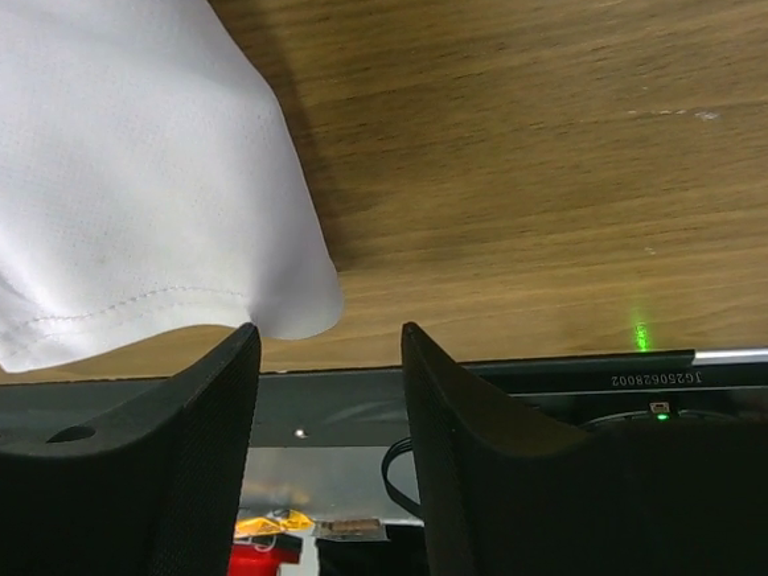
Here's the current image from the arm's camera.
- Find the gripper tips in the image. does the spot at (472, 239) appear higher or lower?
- higher
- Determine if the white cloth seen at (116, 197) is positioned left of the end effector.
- yes
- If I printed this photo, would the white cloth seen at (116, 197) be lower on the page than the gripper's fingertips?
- no
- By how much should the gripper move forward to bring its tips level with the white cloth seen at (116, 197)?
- 1 centimetre
